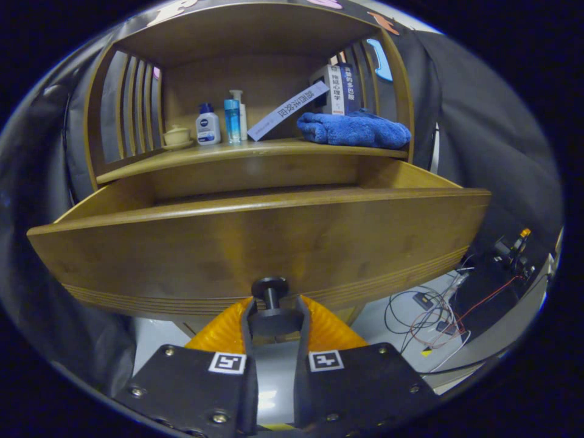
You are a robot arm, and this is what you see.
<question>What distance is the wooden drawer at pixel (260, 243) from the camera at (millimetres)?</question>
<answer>120</answer>
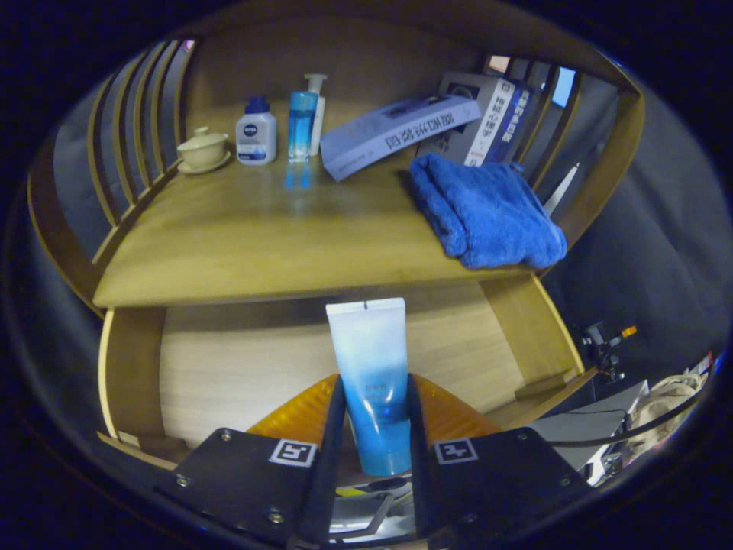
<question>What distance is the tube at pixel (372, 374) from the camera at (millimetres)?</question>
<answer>123</answer>
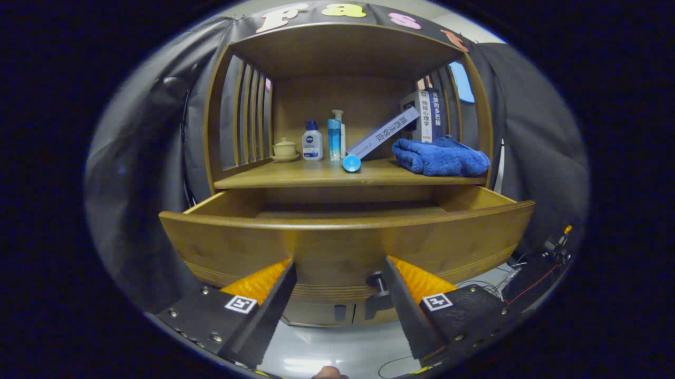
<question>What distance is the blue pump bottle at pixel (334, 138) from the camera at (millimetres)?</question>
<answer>501</answer>
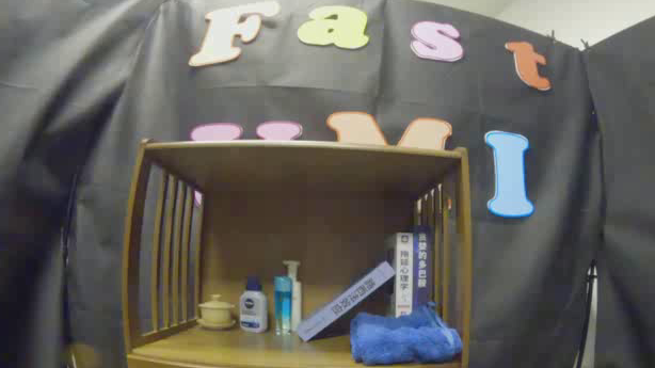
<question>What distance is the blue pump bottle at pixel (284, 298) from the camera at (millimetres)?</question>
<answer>738</answer>
